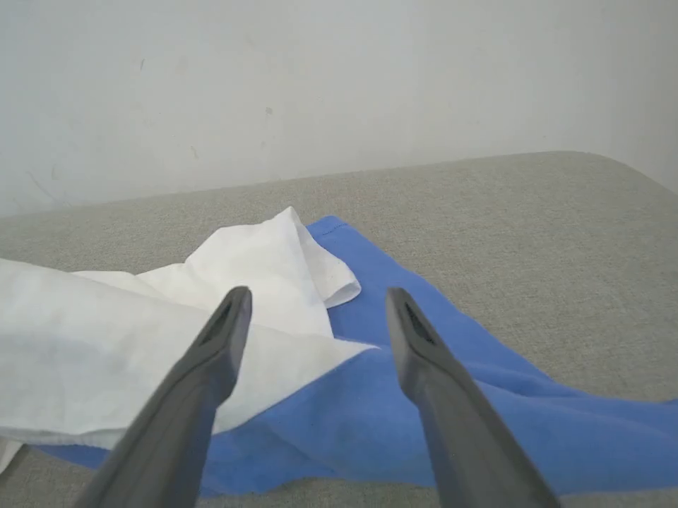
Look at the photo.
| the point at 452,39 depth from viewpoint | 466 millimeters |
| the point at 25,492 distance from lens | 160 millimeters |
| depth reading for the point at 389,278 | 257 millimeters |
| depth to the point at 112,344 | 147 millimeters |
| the point at 330,432 depth value | 131 millimeters |
